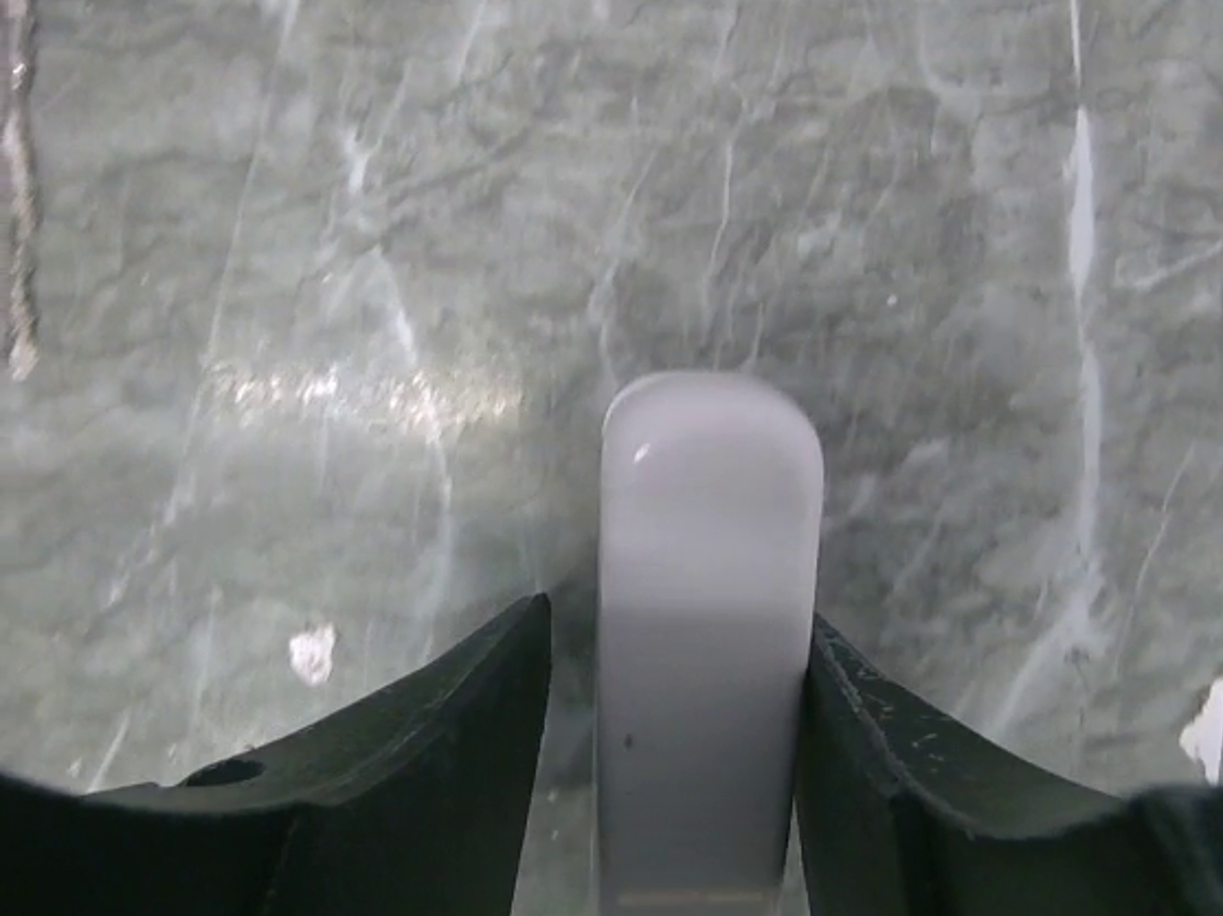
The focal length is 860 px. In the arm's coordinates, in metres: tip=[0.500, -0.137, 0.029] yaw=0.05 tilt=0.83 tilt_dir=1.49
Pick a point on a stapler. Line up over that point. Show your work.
Stapler: pixel (703, 646)
Spot straight below the gripper: (665, 621)
Gap right in the image ≈ 0.001 m
Gap up in the image ≈ 0.003 m
Image right, in the arm's axes = (cos(yaw), sin(yaw)) = (cos(0.05), sin(0.05)) = (0.999, 0.050)
Image up, in the arm's axes = (-sin(yaw), cos(yaw)) = (-0.050, 0.999)
Move = gap right × image right + gap up × image up = 0.001 × (0.999, 0.050) + 0.003 × (-0.050, 0.999) = (0.001, 0.003) m
New position = tip + move = (0.500, -0.137) + (0.001, 0.003) = (0.501, -0.134) m
Distance to move = √(0.001² + 0.003²) = 0.003 m
Lined up to begin with (within 0.02 m)? 0.003 < 0.02, so yes
